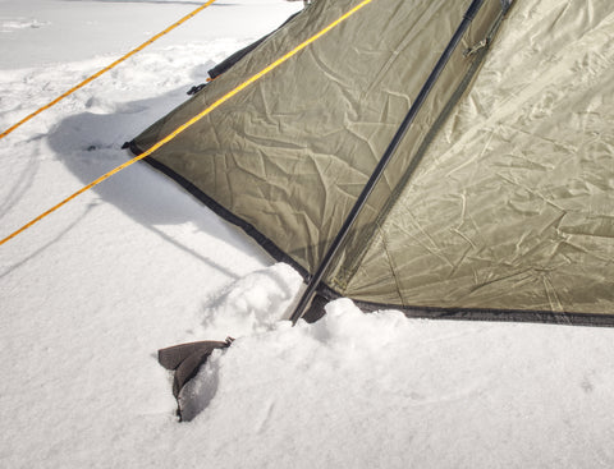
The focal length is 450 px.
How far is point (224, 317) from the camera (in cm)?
91.1
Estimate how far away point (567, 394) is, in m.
0.762
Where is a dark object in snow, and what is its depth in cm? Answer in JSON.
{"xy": [187, 361], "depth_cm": 81.3}
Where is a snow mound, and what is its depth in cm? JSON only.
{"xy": [252, 302], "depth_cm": 92.2}
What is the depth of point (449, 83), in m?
0.850
